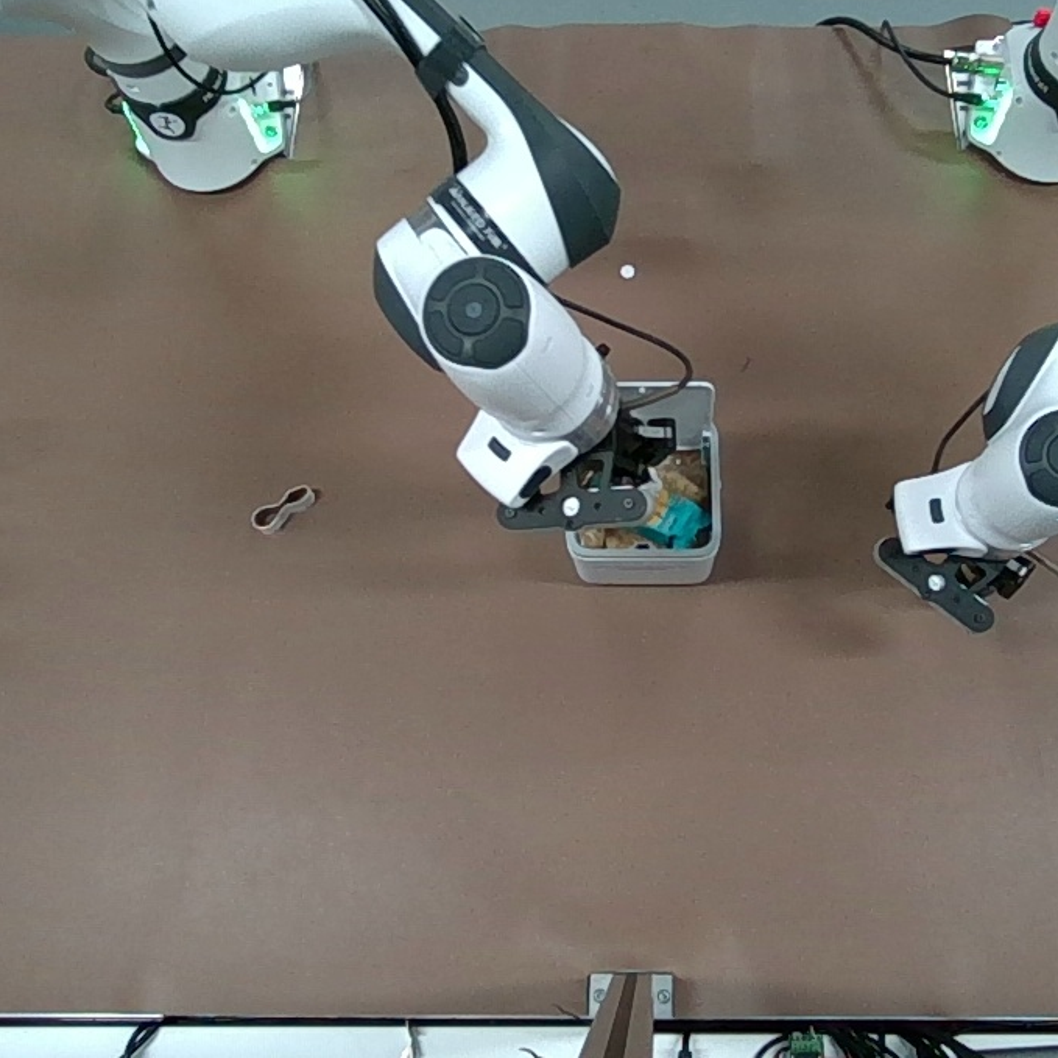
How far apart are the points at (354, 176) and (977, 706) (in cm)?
97.7
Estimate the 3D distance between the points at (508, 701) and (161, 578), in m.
0.41
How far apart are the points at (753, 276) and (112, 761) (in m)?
0.89
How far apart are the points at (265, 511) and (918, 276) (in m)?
0.81
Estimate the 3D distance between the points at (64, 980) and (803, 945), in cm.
70.8
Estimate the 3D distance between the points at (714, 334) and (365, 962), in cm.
76.8
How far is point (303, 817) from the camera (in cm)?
103.4
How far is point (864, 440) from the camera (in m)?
1.16
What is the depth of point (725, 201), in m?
1.28
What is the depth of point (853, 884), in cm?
99.8
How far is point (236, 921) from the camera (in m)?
1.00
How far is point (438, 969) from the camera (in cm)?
98.2
